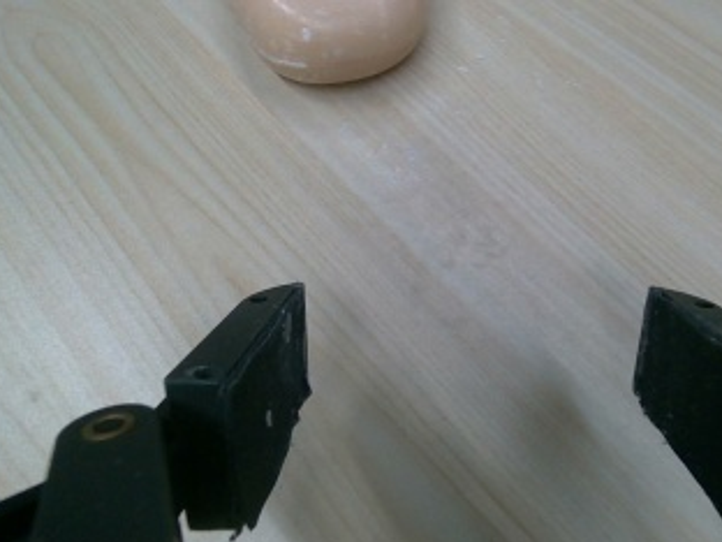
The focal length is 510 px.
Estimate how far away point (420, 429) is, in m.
0.118
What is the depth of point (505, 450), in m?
0.117
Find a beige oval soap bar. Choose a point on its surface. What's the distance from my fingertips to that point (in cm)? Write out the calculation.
Where the fingertips would meet: at (462, 307), depth: about 11.2 cm
Beige oval soap bar: at (329, 40), depth: about 13.1 cm
Ahead = object depth - fingertip depth = 13.1 - 11.2 = 1.9 cm
Right of the fingertips: about -3.3 cm
Down from the fingertips: about -6.9 cm
Straight-line distance = sqrt(ahead^2 + right^2 + down^2) = sqrt(1.9^2 + (-3.3)^2 + (-6.9)^2) = 7.9 cm
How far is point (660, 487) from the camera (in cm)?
11.6
